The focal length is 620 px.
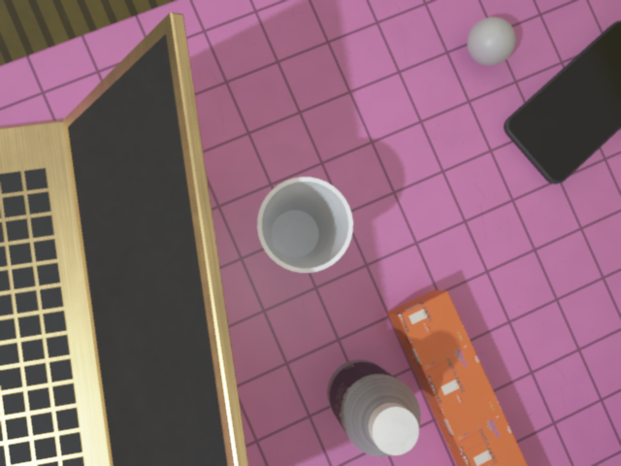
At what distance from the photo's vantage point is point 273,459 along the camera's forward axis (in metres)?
0.505

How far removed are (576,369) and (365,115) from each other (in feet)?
0.943

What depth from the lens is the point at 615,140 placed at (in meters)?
0.553

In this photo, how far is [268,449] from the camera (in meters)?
0.505

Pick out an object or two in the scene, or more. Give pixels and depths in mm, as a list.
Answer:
- cup (305, 224): 516 mm
- ball (491, 41): 508 mm
- bottle (374, 409): 404 mm

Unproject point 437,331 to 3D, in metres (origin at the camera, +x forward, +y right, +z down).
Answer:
(0.486, 0.100, 0.078)

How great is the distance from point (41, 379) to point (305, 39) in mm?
351

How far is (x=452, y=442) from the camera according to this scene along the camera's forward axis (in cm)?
49.4

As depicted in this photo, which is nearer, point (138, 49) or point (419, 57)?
point (138, 49)

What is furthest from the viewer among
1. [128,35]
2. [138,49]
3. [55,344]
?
[128,35]

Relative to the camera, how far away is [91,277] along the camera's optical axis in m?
0.472

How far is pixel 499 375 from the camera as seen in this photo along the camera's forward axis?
52.8 cm

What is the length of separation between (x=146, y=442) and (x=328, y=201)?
208 mm

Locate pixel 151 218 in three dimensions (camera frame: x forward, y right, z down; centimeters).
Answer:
(37.3, -9.6, -0.9)

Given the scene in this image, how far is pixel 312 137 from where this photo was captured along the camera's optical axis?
0.526 meters

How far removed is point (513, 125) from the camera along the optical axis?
536 millimetres

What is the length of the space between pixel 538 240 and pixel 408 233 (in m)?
0.116

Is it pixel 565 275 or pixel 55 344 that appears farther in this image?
pixel 565 275
